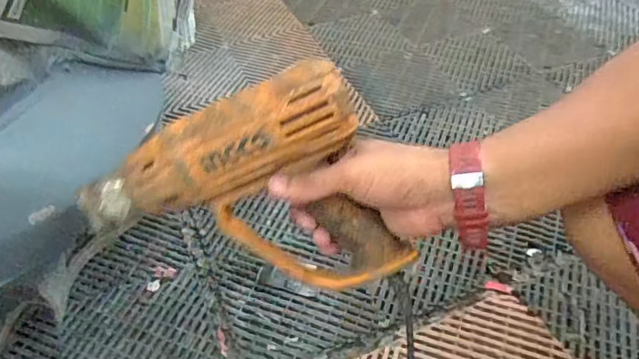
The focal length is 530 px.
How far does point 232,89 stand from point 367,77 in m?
0.292

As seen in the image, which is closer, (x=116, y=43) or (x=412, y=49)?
(x=116, y=43)

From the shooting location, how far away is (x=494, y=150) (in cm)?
37.3

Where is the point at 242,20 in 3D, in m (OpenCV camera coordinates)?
(-0.193, -0.400, 1.324)

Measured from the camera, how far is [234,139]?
38.8cm

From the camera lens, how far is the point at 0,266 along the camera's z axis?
1.489 feet

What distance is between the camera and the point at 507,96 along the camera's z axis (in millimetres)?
1098

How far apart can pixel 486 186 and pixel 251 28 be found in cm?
104.2

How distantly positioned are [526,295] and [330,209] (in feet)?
1.560

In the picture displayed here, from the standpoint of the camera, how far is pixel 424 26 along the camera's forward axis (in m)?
1.309

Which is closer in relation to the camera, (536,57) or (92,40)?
(92,40)

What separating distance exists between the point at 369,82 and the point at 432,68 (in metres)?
0.159

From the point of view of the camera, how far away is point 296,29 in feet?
4.281

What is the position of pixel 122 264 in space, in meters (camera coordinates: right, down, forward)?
(-0.305, 0.131, 0.813)

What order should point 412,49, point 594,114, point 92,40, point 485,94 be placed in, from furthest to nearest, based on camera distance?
point 412,49, point 485,94, point 92,40, point 594,114

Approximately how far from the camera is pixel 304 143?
0.394m

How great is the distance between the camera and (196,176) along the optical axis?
39.8 centimetres

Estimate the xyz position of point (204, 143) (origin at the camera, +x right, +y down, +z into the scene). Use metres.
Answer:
(-0.085, -0.027, 0.391)

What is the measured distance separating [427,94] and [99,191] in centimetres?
81.4

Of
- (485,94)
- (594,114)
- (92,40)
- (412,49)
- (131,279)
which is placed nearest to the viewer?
(594,114)

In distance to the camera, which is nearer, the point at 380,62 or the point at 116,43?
the point at 116,43

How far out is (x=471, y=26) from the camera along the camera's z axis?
1320mm

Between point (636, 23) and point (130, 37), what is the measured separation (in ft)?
4.033
